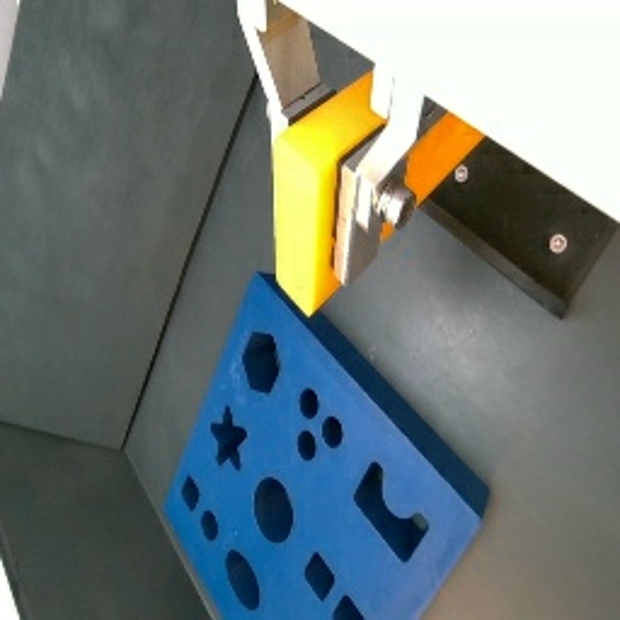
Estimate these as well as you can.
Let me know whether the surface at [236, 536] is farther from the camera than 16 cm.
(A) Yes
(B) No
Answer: (A) Yes
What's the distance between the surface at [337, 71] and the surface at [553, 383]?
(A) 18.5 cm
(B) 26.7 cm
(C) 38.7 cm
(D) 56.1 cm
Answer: (B) 26.7 cm
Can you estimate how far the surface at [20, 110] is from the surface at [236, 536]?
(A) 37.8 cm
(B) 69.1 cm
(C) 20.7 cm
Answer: (A) 37.8 cm
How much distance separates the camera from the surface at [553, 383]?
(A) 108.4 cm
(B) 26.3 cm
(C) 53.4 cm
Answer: (B) 26.3 cm
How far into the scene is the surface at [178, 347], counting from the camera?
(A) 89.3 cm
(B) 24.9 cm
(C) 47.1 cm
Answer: (C) 47.1 cm
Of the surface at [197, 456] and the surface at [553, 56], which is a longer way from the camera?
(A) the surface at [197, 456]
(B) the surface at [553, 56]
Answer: (A) the surface at [197, 456]
